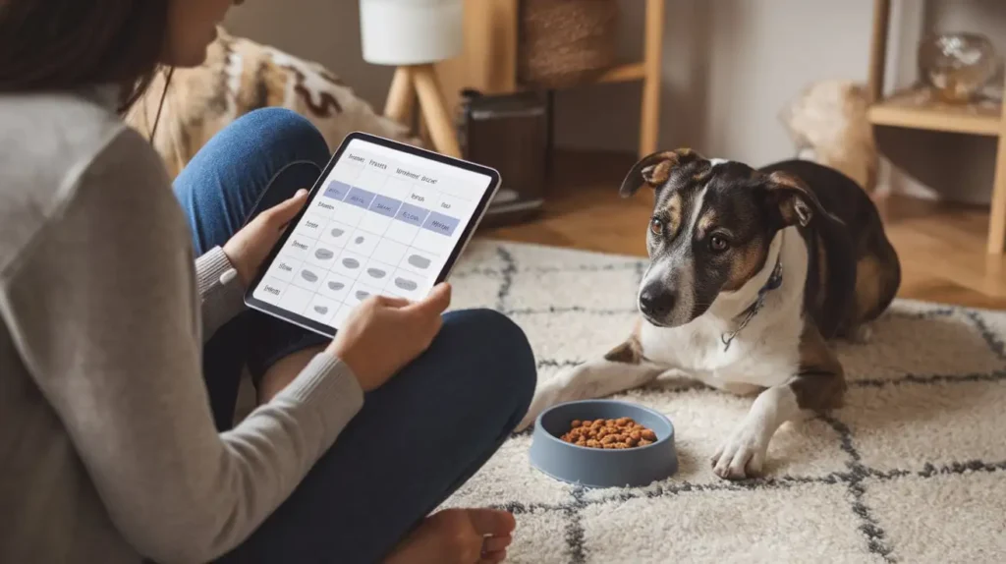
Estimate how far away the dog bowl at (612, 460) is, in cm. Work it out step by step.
Edge pixels: (529, 448), (676, 449)
True span ≈ 22.2 cm
Span in pixels = √((676 - 529)² + (449 - 448)²) = 147 px
Focal length ≈ 1120 px
Distance from the camera = focal length · true span / span in pixels = 1120 · 22.2 / 147 = 169.1 cm
